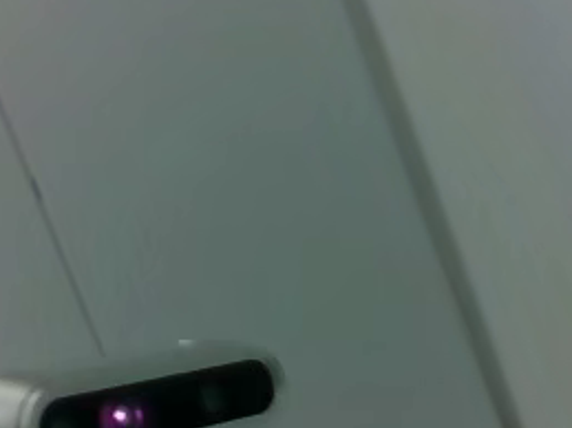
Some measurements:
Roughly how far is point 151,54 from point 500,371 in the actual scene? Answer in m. Approx. 0.459 metres.
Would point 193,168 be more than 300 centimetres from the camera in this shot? No.
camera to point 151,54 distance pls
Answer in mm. Approx. 1287 millimetres.
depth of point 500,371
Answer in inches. Approx. 51.6 inches.
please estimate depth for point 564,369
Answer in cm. Approx. 106.5 centimetres.
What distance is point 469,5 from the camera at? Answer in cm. Approx. 100.8 centimetres.
